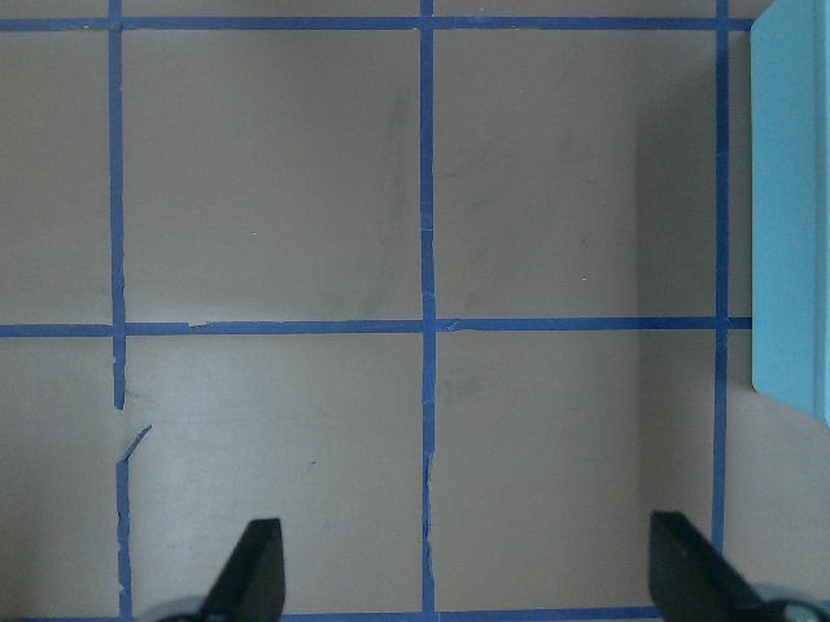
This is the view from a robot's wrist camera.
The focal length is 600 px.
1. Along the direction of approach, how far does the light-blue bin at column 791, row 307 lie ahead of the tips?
Approximately 0.276m
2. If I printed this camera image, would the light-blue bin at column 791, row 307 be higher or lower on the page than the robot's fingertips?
Higher
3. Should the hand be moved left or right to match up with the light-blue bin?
Right
